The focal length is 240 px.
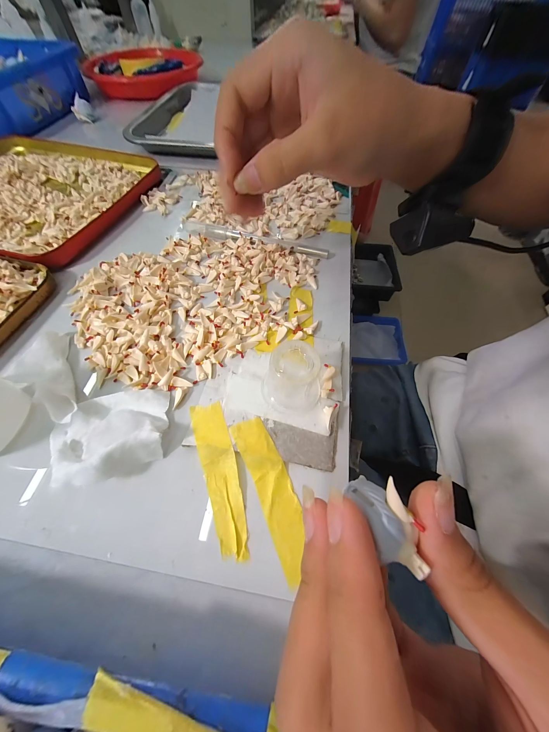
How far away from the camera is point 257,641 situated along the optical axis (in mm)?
101

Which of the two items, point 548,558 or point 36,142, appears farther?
point 36,142

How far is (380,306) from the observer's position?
1.092m

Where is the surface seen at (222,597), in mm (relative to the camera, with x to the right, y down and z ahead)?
(-24, 109, 112)

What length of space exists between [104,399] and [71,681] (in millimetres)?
119

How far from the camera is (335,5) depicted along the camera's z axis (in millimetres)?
909

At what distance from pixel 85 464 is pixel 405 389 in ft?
1.086

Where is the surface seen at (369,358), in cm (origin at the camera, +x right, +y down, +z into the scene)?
(39.2, -3.0, 98.8)

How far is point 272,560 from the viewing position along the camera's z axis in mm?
120

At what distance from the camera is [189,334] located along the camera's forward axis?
182 millimetres

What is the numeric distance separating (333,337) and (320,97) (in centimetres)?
13.5

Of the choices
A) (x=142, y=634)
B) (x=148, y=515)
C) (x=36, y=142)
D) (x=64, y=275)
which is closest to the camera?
(x=142, y=634)

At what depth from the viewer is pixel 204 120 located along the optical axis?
17.47 inches

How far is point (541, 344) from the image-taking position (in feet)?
0.648

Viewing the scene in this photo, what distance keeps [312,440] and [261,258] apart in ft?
0.537

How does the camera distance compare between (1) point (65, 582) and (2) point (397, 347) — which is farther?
(2) point (397, 347)

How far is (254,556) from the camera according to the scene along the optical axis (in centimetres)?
12.0

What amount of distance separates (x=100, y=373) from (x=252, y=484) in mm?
128

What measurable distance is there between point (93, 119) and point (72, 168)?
184 mm

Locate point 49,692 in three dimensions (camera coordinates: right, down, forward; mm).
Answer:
(-74, 107, 79)

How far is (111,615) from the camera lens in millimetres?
109

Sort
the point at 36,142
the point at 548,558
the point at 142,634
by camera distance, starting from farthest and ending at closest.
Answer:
the point at 36,142 > the point at 548,558 > the point at 142,634
